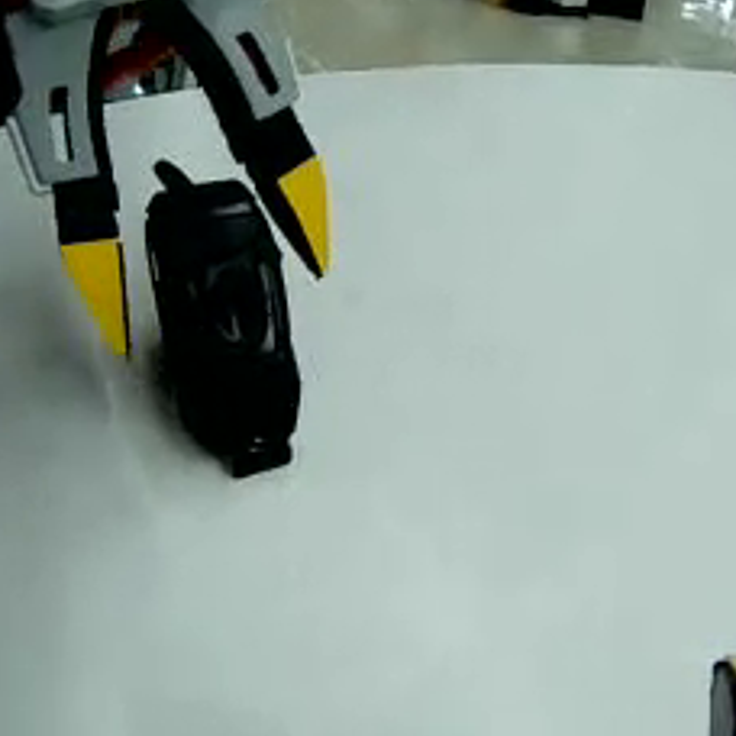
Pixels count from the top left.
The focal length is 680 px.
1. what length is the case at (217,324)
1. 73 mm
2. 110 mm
2. 110 mm
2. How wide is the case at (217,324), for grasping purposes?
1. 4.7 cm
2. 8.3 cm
1. 4.7 cm
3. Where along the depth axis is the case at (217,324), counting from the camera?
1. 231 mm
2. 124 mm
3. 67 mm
1. 231 mm
